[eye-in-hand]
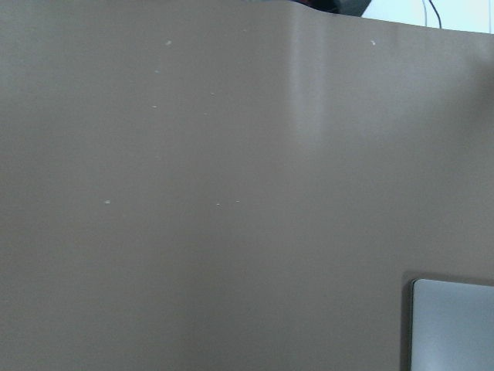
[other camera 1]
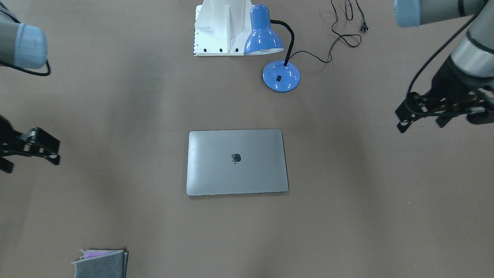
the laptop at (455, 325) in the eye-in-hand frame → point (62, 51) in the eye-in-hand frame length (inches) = 23.2
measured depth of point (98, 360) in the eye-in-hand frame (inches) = 15.9
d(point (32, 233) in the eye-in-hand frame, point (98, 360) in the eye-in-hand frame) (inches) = 6.6
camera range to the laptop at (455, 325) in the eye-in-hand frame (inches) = 16.5
